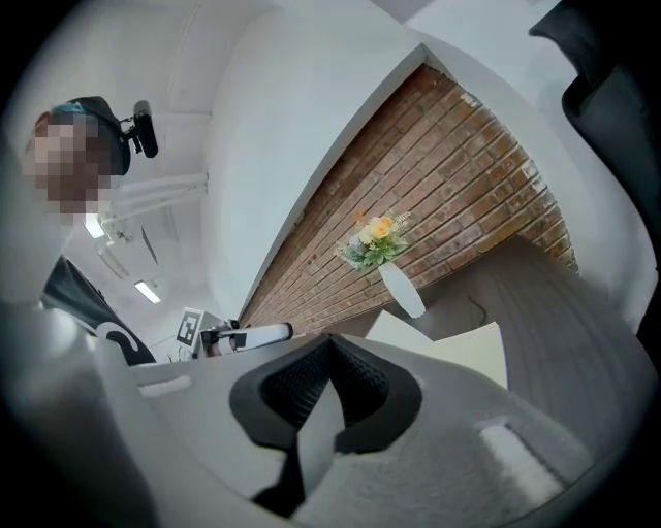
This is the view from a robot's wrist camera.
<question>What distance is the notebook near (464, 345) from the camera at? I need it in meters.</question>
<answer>0.228m</answer>
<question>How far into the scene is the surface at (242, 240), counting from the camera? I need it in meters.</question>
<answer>1.230m</answer>
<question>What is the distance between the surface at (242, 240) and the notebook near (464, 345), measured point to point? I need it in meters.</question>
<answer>1.471m</answer>
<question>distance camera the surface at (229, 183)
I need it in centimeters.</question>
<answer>107.3cm</answer>
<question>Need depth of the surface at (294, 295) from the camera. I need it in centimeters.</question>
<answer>125.6cm</answer>
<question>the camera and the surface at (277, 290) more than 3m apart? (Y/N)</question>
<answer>N</answer>
